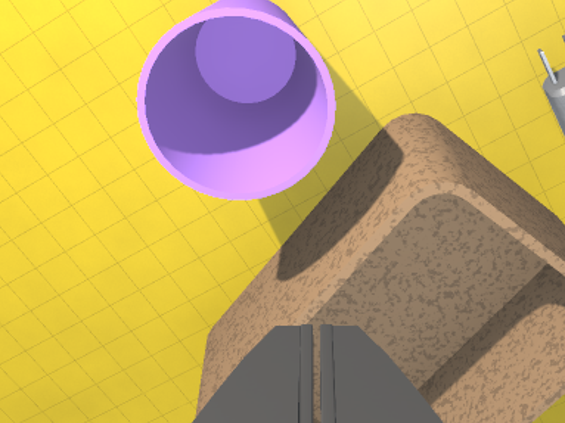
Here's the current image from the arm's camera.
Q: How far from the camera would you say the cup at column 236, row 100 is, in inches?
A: 16.1 inches
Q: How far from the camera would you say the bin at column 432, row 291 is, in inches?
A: 17.9 inches
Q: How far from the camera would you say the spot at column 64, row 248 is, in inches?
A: 17.6 inches
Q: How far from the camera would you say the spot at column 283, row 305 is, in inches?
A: 15.2 inches
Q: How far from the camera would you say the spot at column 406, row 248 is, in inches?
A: 17.4 inches
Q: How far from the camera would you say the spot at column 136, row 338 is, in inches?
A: 18.6 inches
